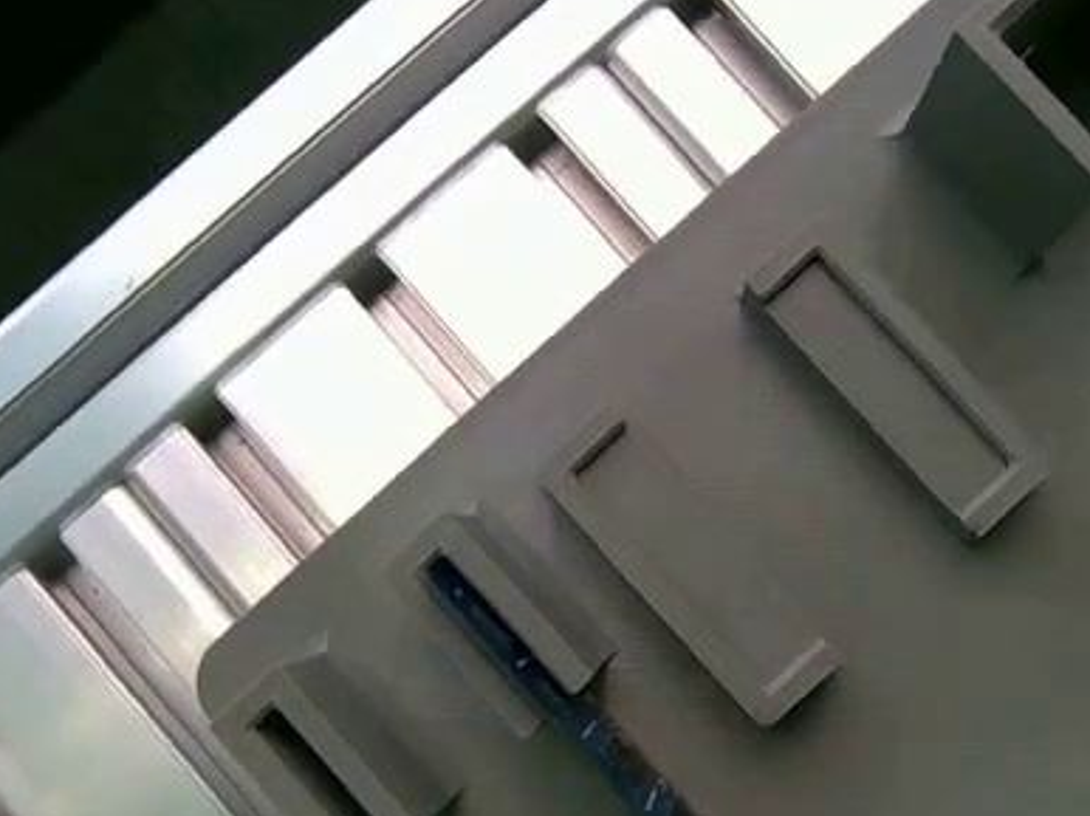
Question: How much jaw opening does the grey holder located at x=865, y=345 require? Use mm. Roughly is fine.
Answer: about 18 mm

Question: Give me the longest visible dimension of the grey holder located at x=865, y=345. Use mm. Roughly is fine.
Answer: about 56 mm

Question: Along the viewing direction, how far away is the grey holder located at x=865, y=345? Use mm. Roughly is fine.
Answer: about 188 mm

